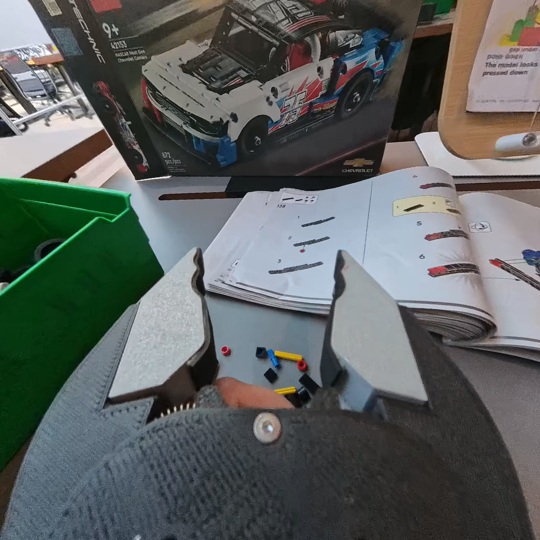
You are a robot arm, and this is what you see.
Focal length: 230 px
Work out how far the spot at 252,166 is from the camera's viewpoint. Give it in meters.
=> Approximately 0.394 meters
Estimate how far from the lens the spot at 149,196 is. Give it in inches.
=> Approximately 15.9 inches
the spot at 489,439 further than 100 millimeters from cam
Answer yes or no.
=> No
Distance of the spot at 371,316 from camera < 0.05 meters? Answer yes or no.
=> No
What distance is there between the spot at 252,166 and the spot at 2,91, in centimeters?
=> Approximately 559.7 centimeters
